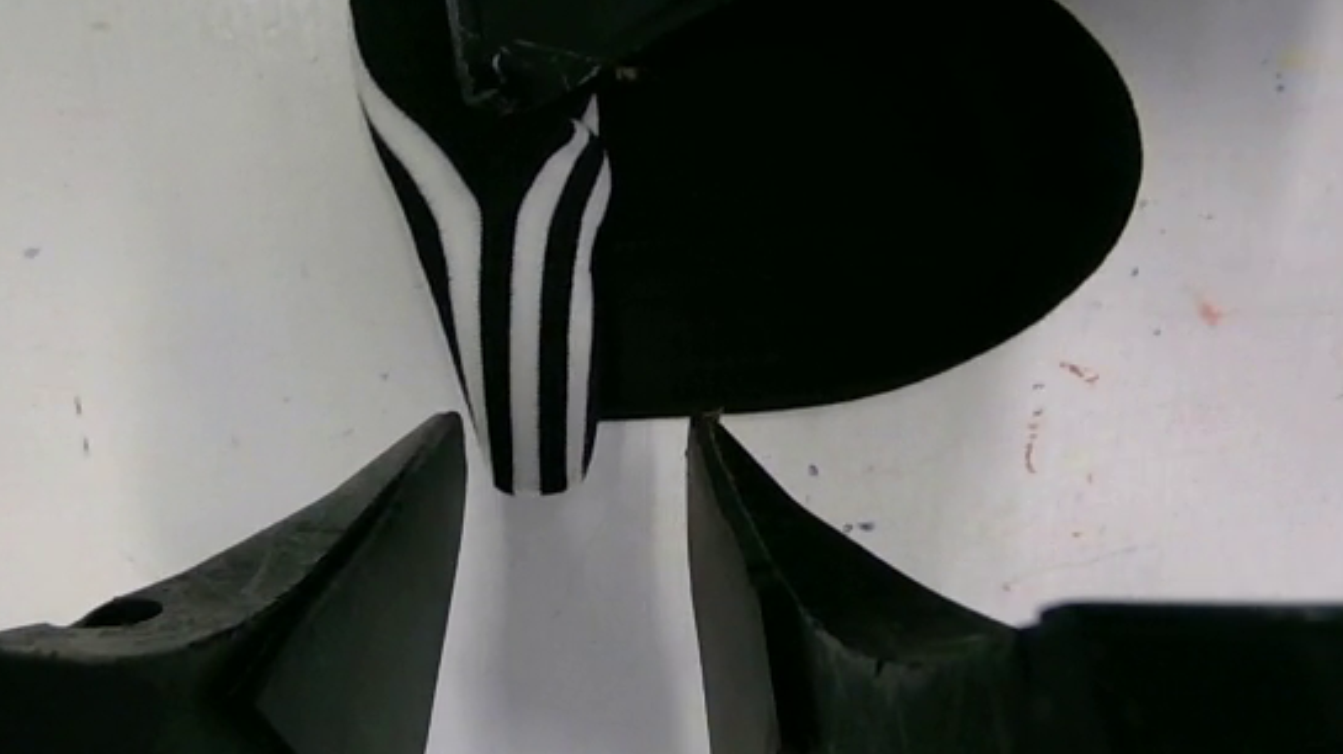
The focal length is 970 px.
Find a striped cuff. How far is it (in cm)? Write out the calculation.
Pixel: (506, 208)
Edge pixels: (428, 282), (601, 222)
Apparent span = √((601 − 428)² + (282 − 222)²) = 183 px
Real span ≈ 3.0 cm
Depth = focal length × real span ÷ apparent span = 970 × 3.0 ÷ 183 = 15.9 cm
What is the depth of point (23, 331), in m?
0.173
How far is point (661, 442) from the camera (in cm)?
18.6
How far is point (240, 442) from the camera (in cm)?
18.1
